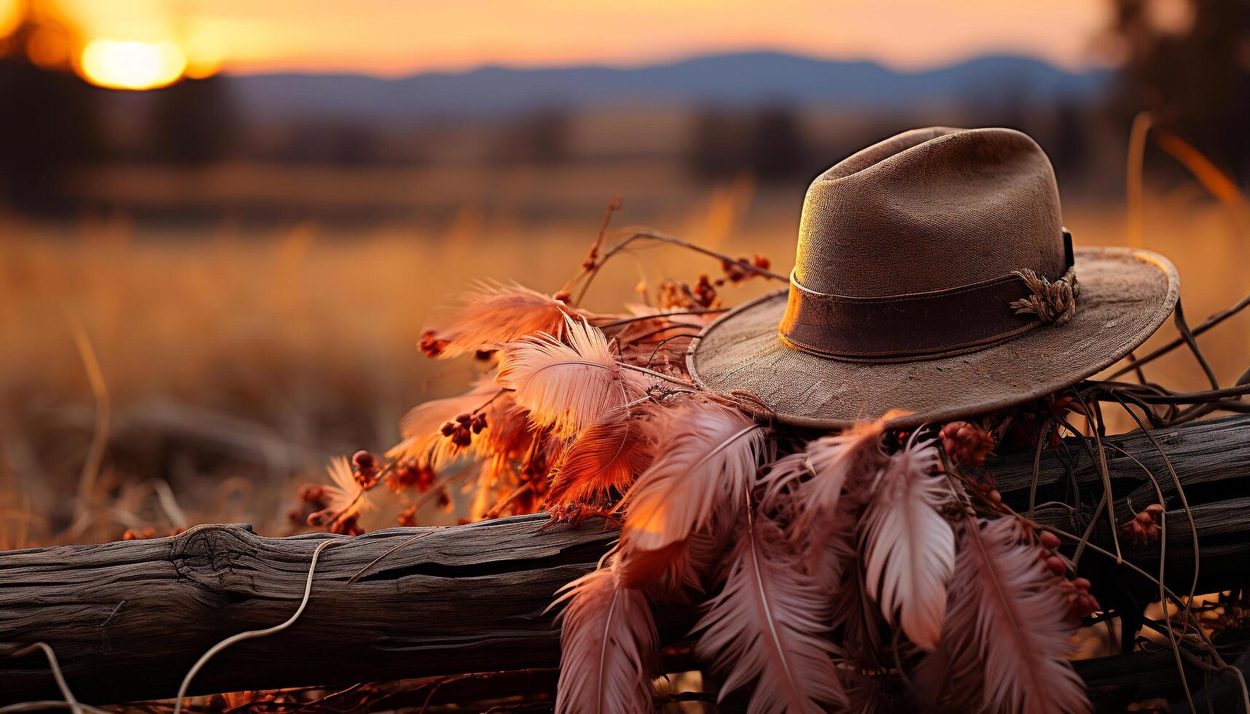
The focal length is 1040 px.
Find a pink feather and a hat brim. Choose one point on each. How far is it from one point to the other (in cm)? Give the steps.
Pink feather: at (909, 546), depth ≈ 59.1 cm
Hat brim: at (945, 379), depth ≈ 68.8 cm
Offset in the image plane ≈ 10.5 cm
Depth offset = 68.8 − 59.1 = 9.7 cm
Total distance = √(offset in the image plane² + depth offset²) = √(10.5² + 9.7²) = 14.3 cm
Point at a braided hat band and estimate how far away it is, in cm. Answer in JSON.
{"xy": [928, 317], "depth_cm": 70.9}
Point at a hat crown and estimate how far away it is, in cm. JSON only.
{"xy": [931, 214], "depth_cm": 70.9}
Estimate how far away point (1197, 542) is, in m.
0.680
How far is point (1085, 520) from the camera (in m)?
0.691
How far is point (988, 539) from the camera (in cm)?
62.1
